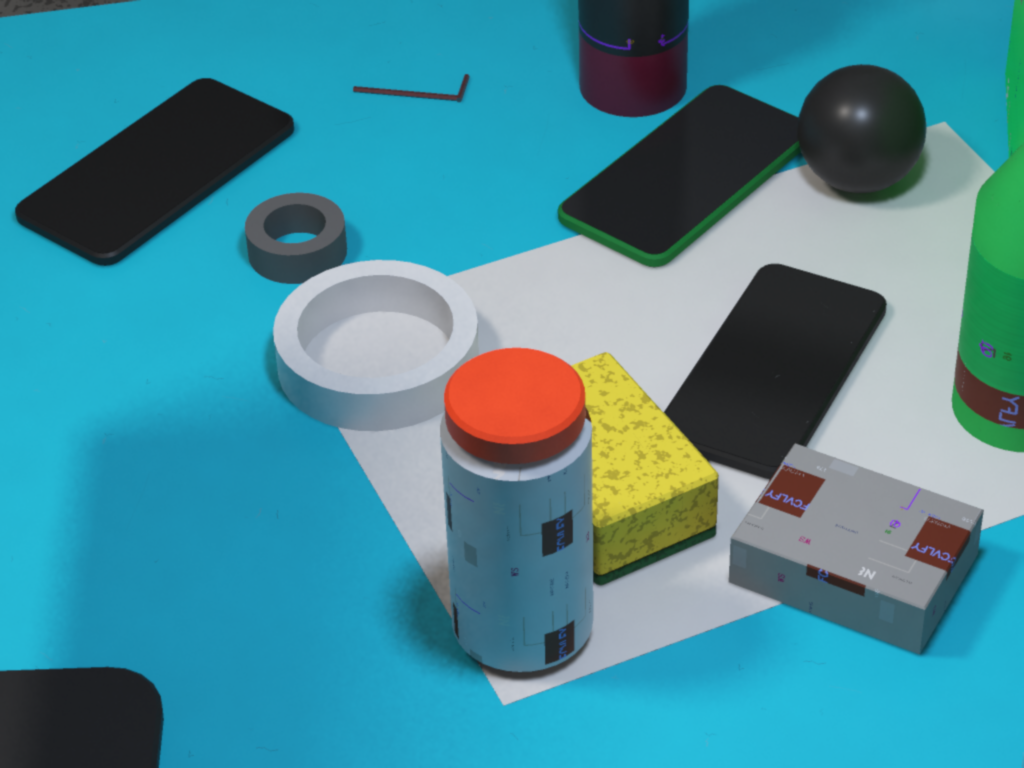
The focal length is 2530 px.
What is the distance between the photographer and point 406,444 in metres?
1.20

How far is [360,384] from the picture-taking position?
1.19 m

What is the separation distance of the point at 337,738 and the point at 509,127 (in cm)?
43.4

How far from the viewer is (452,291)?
1243mm

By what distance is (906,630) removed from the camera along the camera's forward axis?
1086 millimetres

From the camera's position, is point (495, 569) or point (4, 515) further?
point (4, 515)

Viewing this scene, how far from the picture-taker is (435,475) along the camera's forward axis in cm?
118.2

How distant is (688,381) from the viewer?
1.21m

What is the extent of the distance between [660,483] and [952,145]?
34.2cm

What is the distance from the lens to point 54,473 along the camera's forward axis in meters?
1.19

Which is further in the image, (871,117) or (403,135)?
(403,135)

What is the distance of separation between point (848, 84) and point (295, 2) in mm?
359

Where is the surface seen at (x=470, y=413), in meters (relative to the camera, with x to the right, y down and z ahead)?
(-0.017, 0.012, 1.006)

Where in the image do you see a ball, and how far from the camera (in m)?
[861,128], 1.283 m

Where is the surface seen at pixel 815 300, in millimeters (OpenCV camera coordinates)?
(151, -41, 1255)

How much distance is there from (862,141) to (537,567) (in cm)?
35.6

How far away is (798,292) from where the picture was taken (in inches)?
49.59
